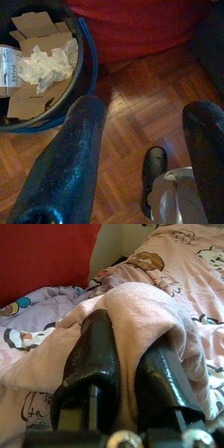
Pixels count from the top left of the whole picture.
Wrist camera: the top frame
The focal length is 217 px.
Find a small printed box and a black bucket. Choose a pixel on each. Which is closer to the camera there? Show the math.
Small printed box: at (6, 69), depth ≈ 53.6 cm
Black bucket: at (83, 49), depth ≈ 41.4 cm
Compare the depths: 41.4 < 53.6
Answer: black bucket
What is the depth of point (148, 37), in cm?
58.2
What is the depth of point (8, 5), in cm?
47.5
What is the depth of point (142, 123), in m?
0.662
